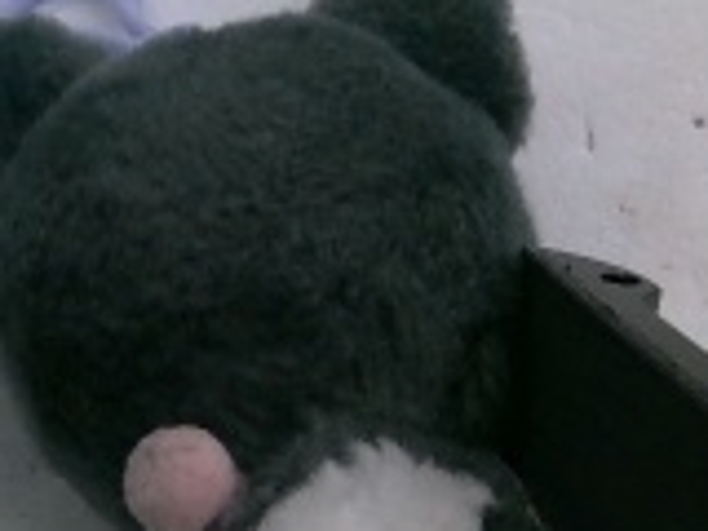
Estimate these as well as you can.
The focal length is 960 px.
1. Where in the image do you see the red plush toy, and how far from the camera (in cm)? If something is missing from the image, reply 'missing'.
missing
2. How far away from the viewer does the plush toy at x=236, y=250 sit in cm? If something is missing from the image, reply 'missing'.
9.1
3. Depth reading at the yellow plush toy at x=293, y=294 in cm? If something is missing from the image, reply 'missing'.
missing
